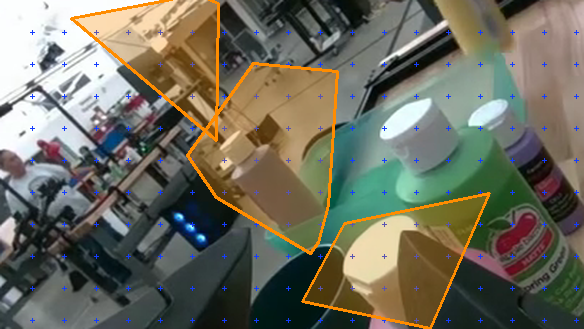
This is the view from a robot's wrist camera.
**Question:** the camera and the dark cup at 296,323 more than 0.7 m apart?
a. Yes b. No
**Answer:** b

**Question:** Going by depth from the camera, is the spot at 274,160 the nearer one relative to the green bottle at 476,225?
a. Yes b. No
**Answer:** b

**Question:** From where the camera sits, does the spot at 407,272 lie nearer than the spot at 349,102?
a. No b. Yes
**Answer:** b

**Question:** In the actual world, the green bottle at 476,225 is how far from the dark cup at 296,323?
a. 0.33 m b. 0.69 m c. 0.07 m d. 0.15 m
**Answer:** d

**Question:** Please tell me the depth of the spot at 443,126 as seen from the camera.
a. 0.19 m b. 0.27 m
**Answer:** a

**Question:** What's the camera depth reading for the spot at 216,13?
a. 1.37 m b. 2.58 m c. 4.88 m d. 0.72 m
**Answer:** c

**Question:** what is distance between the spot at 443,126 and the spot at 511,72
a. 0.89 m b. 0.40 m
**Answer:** b

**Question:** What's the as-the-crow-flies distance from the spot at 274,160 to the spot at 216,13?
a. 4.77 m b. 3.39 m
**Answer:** a

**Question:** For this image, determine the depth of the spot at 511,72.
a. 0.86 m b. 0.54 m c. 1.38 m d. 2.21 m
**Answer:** b

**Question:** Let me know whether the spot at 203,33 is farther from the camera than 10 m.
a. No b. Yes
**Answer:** a

